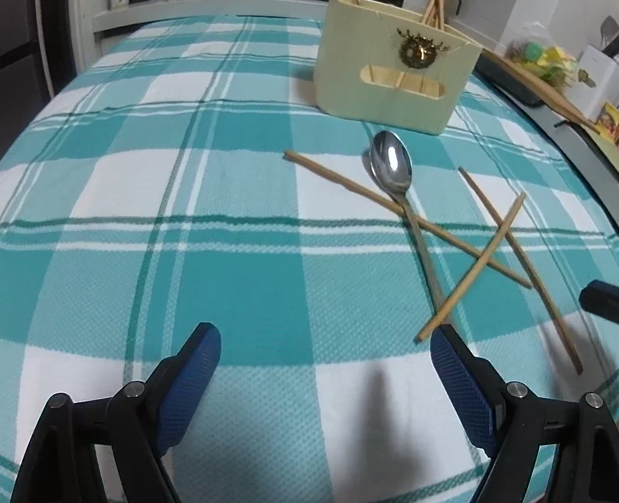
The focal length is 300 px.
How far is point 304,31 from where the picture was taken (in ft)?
1.688

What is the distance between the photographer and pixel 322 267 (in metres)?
0.181

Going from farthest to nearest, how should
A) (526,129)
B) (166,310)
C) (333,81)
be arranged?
(526,129) > (333,81) > (166,310)

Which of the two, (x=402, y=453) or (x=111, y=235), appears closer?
(x=402, y=453)

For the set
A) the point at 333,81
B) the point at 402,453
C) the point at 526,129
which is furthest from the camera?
the point at 526,129

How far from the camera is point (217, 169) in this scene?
22.0 centimetres

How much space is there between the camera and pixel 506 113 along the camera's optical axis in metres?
0.444

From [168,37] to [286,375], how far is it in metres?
0.631

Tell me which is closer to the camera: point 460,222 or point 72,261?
point 72,261

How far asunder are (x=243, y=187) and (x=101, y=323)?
0.134 m

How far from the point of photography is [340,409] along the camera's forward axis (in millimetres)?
131

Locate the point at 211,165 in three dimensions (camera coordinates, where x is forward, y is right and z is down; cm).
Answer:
(22.1, -7.8, -6.7)

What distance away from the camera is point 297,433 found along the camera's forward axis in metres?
0.122

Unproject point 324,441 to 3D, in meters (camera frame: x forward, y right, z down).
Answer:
(0.120, 0.006, 0.089)

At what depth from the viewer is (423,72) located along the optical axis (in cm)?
24.6

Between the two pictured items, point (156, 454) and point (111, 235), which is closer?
point (156, 454)

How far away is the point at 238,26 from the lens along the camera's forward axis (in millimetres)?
504

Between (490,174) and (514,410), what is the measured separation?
0.304 m

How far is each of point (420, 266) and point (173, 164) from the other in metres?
0.202

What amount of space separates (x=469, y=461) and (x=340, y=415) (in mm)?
78

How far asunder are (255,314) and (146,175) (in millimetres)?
144

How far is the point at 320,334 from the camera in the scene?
15.5cm

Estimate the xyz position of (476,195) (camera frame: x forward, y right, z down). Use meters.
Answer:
(0.257, 0.162, -0.055)
